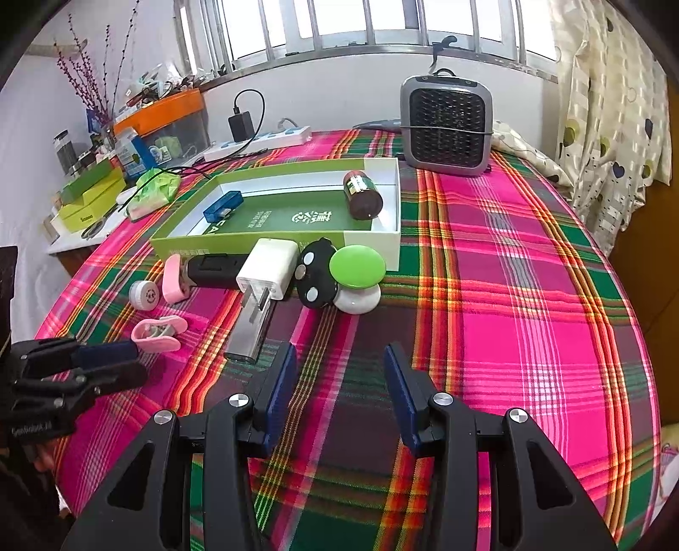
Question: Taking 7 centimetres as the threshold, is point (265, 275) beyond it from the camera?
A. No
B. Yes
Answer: B. Yes

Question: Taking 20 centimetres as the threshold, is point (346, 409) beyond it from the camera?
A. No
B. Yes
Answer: A. No

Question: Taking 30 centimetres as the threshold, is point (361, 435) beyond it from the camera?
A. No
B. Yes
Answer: A. No

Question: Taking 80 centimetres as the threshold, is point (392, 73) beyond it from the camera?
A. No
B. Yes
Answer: A. No

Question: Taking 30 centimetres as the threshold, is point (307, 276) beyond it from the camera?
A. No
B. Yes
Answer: A. No

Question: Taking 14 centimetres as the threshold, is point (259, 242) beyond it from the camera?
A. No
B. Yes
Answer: B. Yes

